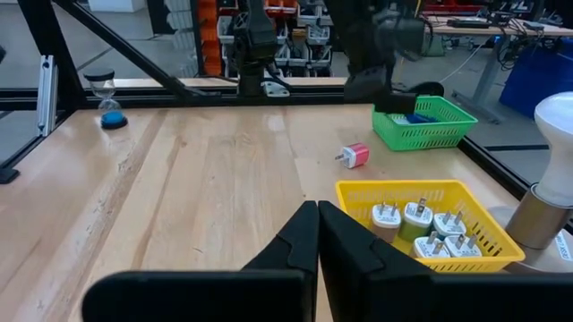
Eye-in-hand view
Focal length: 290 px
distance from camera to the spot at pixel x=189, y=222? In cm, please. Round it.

35 centimeters

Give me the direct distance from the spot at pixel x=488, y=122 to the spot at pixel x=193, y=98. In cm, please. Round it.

283 centimeters

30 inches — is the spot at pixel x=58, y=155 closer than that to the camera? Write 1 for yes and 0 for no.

1

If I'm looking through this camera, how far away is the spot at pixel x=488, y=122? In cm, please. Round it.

260 centimeters

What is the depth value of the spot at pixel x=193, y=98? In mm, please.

611 millimeters

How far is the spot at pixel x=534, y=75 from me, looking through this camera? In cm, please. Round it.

262 centimeters

